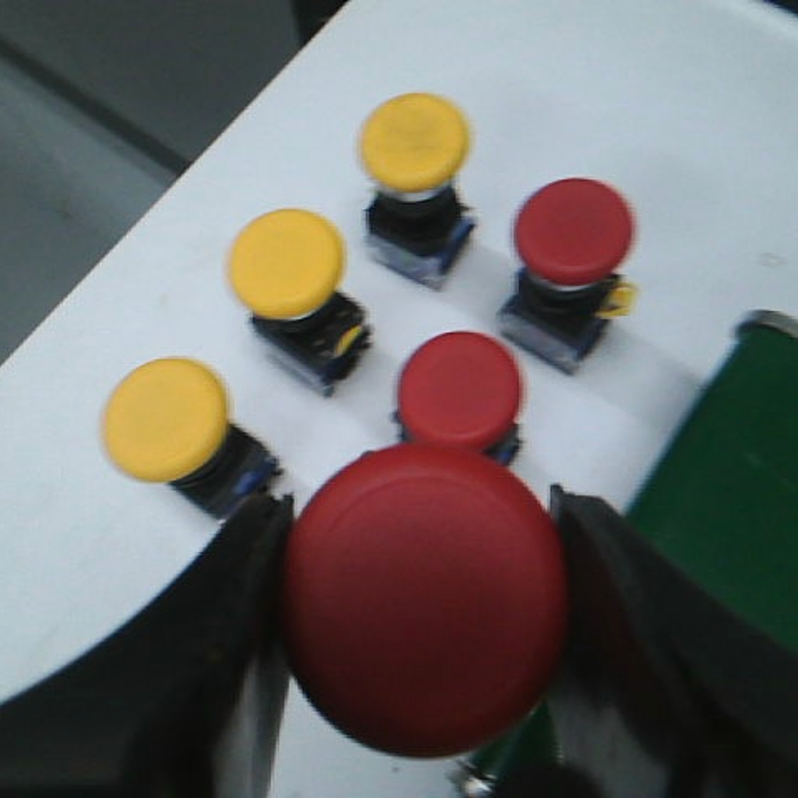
<question>If this photo were flipped upside down, would the red button at [424, 599] appear above the yellow button at [413, 137]?</question>
<answer>yes</answer>
<question>Assuming the yellow button at [413, 137] and the red button at [424, 599] were identical in real size, which would cover fewer pixels, the yellow button at [413, 137] or the red button at [424, 599]?</question>
<answer>the yellow button</answer>
<question>If this were one lens of a stereo pair, which would show the larger disparity between left and right images: the red button at [424, 599] or the yellow button at [413, 137]?</question>
<answer>the red button</answer>
